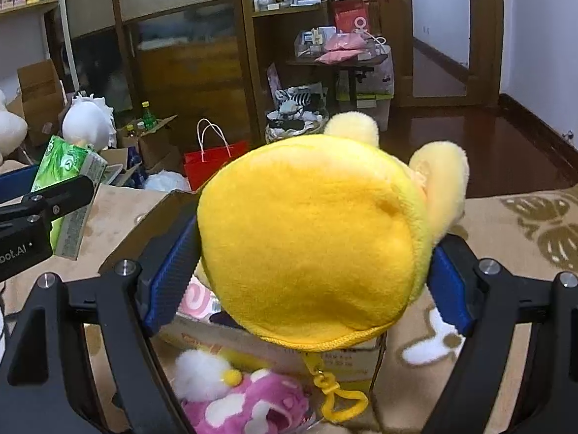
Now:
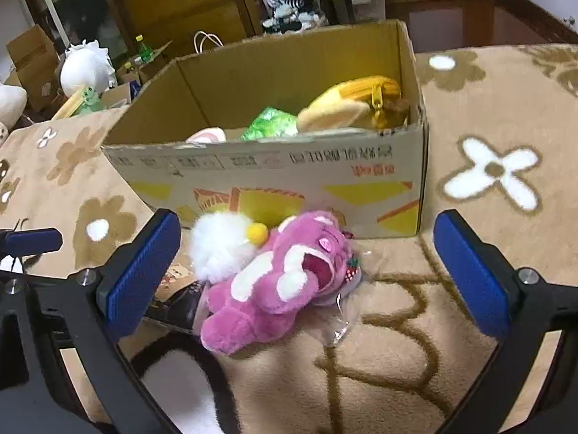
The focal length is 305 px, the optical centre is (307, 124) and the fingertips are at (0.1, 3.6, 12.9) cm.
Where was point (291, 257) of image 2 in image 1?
[258, 409]
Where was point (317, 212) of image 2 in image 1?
[284, 376]
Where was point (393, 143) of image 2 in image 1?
[353, 356]
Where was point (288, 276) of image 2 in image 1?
[254, 422]
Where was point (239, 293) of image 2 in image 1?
[212, 420]
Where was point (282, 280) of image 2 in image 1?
[249, 424]
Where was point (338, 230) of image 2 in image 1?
[300, 391]
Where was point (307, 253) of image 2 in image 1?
[272, 408]
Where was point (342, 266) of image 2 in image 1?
[299, 417]
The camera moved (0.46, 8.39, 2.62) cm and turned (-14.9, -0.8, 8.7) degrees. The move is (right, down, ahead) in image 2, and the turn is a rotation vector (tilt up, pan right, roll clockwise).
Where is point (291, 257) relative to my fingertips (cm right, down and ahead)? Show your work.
Same point in image 1: (258, 409)
Lens distortion: too large to triangulate
Depth ≈ 16.3 cm
Right of the camera ≈ -1.0 cm
Down from the camera ≈ 7.6 cm
From the fingertips = (right, down, depth) - fingertips = (-1.0, 7.6, 16.3) - (0.1, 3.6, 12.9) = (-1.1, 4.0, 3.4) cm
Between the fingers? no
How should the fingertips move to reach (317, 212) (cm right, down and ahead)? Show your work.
Same point in image 1: (284, 376)
Lens distortion: too large to triangulate
Depth ≈ 18.5 cm
Right of the camera ≈ 0.6 cm
Down from the camera ≈ 5.5 cm
From the fingertips = (right, down, depth) - fingertips = (0.6, 5.5, 18.5) - (0.1, 3.6, 12.9) = (0.5, 1.9, 5.6) cm
Between the fingers? no
